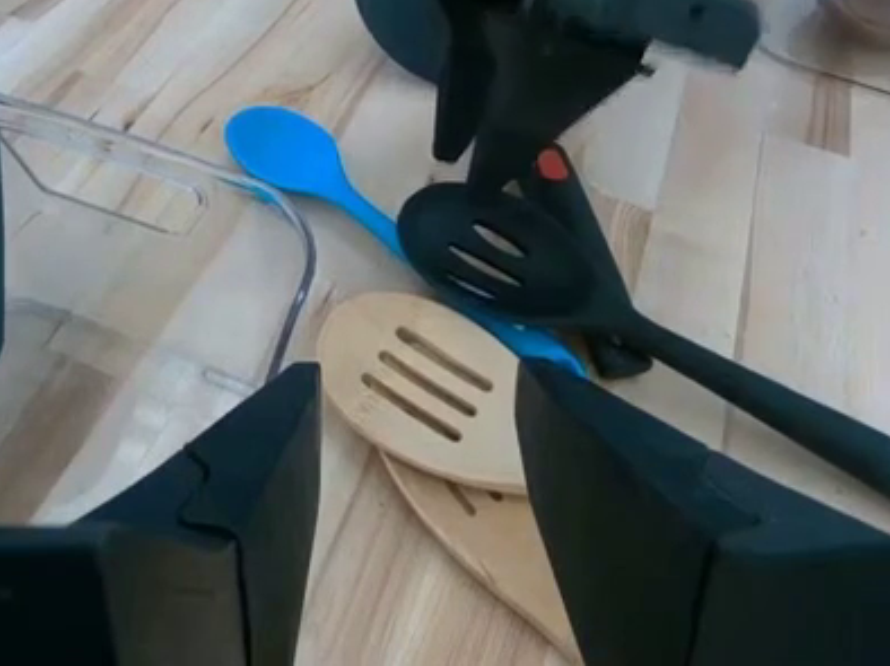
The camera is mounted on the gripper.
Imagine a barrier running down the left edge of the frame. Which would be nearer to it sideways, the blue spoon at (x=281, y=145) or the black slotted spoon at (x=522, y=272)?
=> The blue spoon
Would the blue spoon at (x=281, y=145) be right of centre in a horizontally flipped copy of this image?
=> Yes
